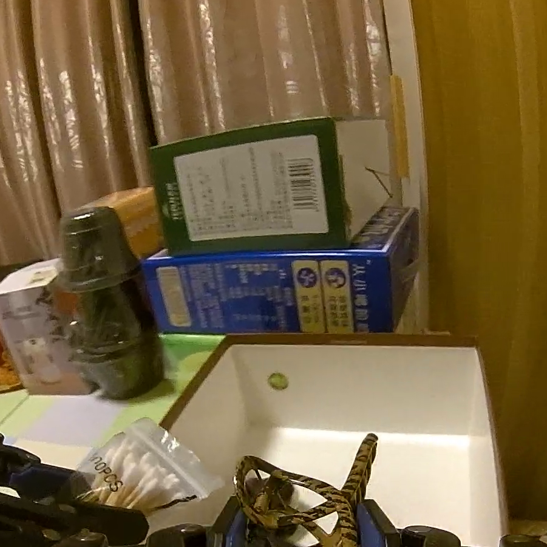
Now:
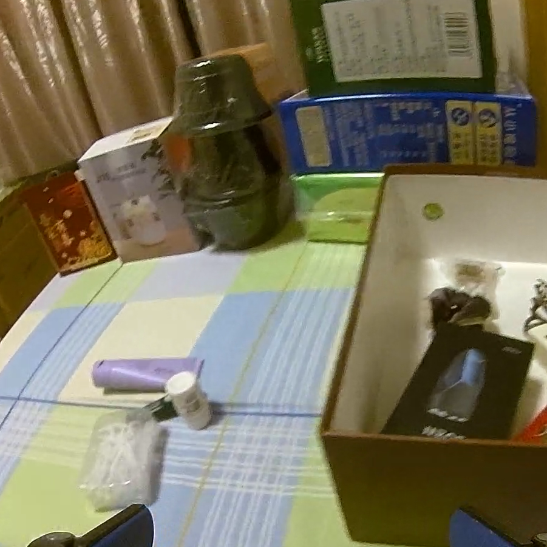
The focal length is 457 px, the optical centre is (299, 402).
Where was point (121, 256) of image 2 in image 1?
[26, 388]
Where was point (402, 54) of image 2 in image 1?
[248, 210]
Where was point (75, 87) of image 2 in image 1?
[46, 185]
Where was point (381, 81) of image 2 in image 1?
[230, 239]
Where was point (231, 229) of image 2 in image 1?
[110, 380]
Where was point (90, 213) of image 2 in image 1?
[0, 344]
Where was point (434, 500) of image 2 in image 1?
out of view
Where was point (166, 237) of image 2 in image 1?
[61, 377]
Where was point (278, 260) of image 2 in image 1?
[147, 416]
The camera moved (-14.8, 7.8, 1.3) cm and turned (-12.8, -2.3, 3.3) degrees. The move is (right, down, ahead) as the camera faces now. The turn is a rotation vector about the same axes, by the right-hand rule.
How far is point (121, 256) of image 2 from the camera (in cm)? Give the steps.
Match in image 1: (26, 388)
Lens distortion: too large to triangulate
Depth ≈ 62.4 cm
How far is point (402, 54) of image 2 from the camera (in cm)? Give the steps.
Match in image 1: (248, 210)
Lens distortion: too large to triangulate
Depth ≈ 34.7 cm
